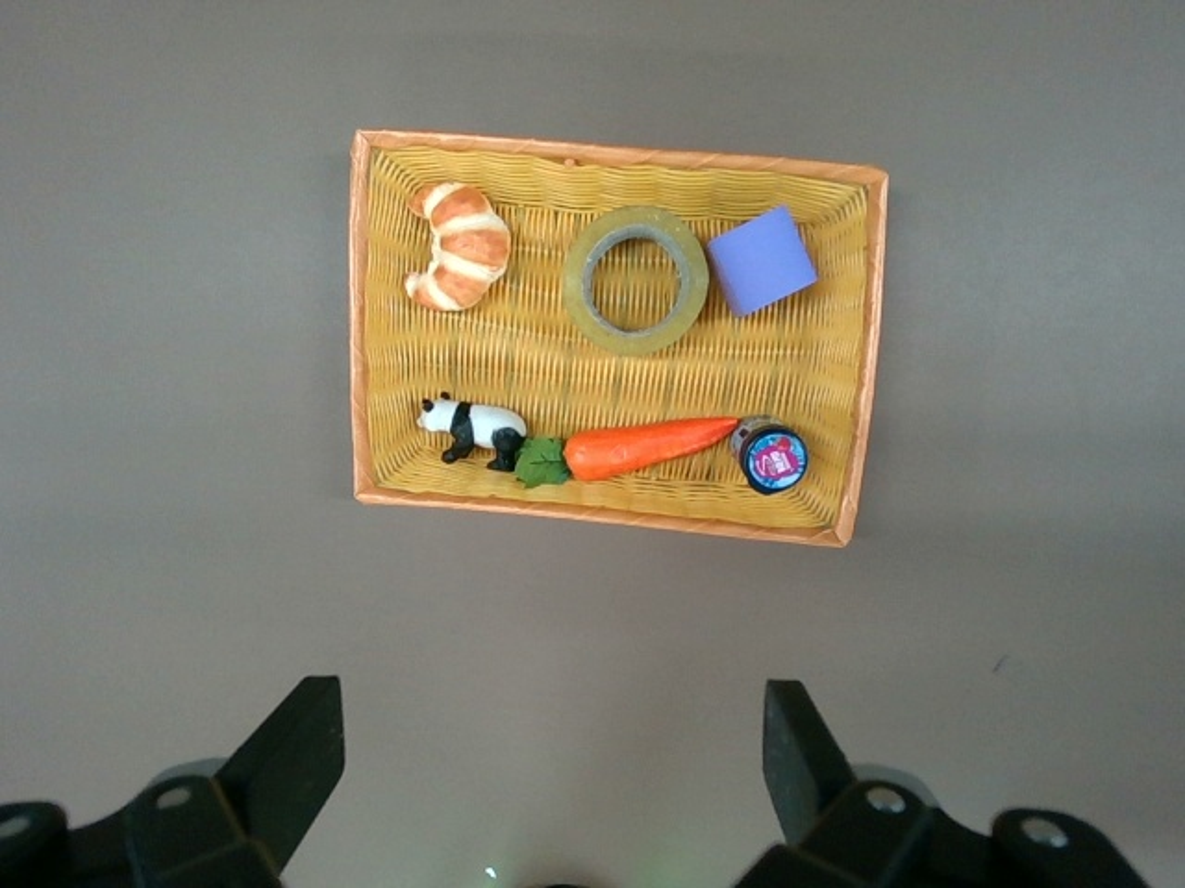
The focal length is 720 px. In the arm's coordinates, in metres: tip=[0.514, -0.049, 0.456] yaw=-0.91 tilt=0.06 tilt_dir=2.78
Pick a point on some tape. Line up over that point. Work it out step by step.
Tape: pixel (632, 222)
Going straight down, the gripper lands at: (615, 464)
Error right in the image ≈ 0.017 m
Error up in the image ≈ 0.187 m
Image right, in the arm's axes = (cos(yaw), sin(yaw)) = (cos(-0.91), sin(-0.91)) = (0.614, -0.790)
Image up, in the arm's axes = (-sin(yaw), cos(yaw)) = (0.790, 0.614)
Move = error right × image right + error up × image up = 0.017 × (0.614, -0.790) + 0.187 × (0.790, 0.614) = (0.158, 0.101) m
New position = tip + move = (0.514, -0.049) + (0.158, 0.101) = (0.672, 0.052) m
Distance to move = √(0.158² + 0.101²) = 0.188 m
Lined up to begin with (within 0.02 m)? 0.188 ≥ 0.02, so no
